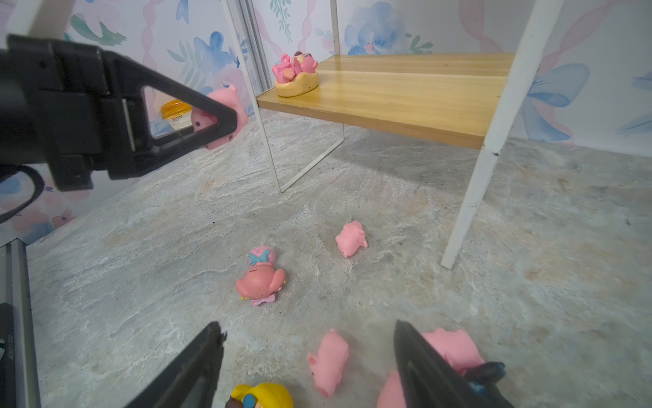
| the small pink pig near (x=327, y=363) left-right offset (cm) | right 1.3 |
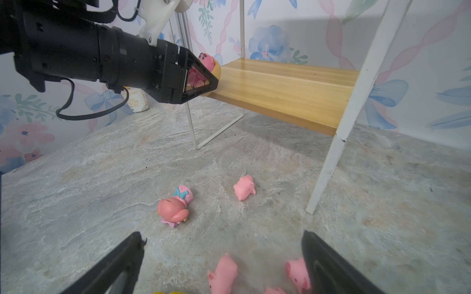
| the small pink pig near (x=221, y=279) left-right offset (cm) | left 0.5 |
